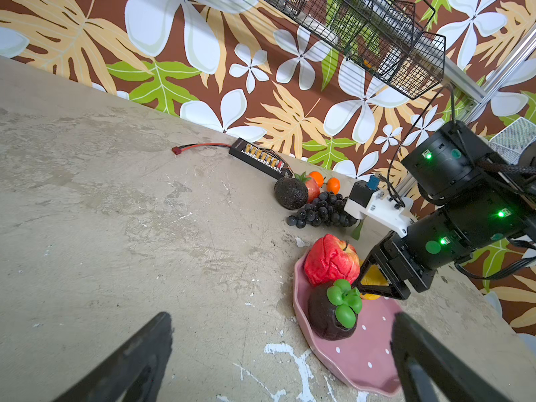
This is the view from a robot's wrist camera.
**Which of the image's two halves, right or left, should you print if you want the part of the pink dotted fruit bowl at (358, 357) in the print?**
right

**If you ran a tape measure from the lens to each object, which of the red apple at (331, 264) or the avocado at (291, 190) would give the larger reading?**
the avocado

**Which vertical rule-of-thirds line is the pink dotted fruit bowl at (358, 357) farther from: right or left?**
left

